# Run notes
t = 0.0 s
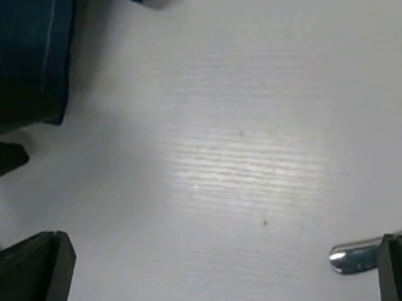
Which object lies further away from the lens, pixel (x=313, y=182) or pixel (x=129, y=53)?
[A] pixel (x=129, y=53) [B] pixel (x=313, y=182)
A
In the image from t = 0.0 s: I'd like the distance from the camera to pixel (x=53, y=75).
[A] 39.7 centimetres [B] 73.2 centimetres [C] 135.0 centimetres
A
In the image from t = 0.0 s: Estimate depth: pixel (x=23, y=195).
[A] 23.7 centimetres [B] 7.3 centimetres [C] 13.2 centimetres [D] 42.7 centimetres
D
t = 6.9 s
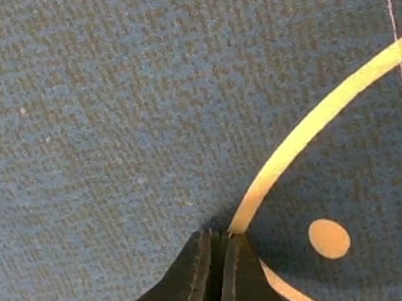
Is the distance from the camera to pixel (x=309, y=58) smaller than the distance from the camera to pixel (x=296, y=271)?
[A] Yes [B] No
A
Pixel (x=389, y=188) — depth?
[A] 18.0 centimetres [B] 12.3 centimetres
B
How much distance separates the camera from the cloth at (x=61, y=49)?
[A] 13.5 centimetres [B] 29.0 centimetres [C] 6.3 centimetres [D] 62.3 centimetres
A
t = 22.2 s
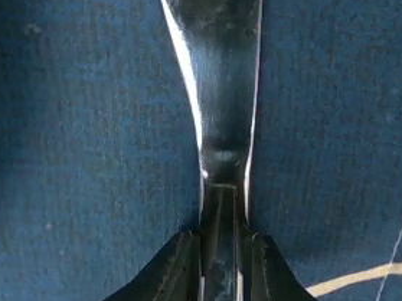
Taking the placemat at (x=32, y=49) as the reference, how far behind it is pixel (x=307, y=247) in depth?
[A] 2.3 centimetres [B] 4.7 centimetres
A
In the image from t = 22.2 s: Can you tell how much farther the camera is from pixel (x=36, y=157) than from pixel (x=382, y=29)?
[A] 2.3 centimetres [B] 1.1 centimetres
A
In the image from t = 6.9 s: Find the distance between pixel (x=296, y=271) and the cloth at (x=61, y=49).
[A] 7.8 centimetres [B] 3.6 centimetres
A
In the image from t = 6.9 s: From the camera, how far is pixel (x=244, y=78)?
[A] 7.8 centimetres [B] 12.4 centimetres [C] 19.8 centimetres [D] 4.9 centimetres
B
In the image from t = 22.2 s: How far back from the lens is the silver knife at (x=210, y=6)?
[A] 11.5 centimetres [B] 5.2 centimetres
A
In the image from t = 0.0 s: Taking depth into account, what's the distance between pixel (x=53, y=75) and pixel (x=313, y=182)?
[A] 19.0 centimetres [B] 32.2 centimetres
A
